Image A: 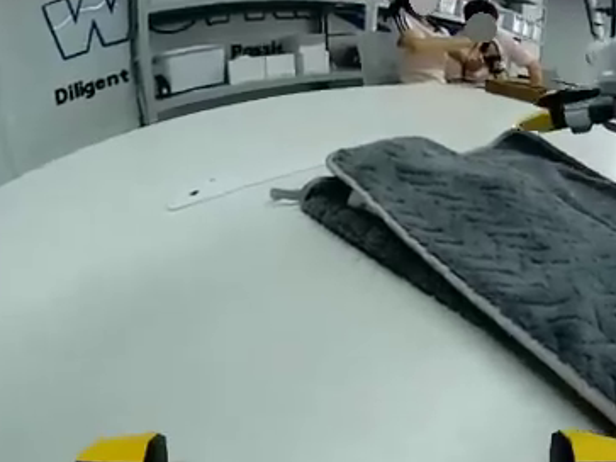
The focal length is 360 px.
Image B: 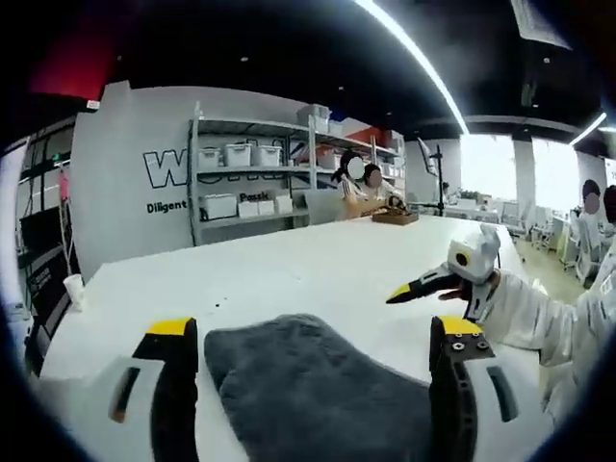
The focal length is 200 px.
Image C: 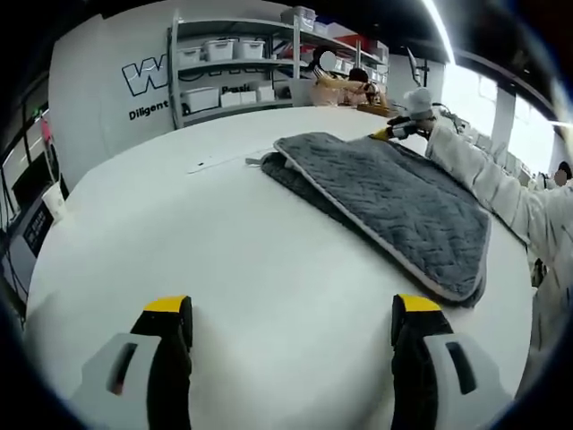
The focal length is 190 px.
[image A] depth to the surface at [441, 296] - 19.0 centimeters
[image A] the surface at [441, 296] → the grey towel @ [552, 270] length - 6.8 centimeters
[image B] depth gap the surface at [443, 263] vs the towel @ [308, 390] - 13.3 centimeters
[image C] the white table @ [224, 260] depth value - 15.5 centimeters
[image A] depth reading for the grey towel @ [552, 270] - 16.9 centimeters
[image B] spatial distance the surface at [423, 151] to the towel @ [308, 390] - 210.6 centimeters
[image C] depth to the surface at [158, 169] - 33.1 centimeters
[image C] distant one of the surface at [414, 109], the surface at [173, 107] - the surface at [173, 107]
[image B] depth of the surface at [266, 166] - 218.6 centimeters
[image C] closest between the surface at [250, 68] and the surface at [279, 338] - the surface at [279, 338]
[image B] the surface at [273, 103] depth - 278.3 centimeters
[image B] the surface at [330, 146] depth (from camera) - 358.2 centimeters
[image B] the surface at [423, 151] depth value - 168.9 centimeters
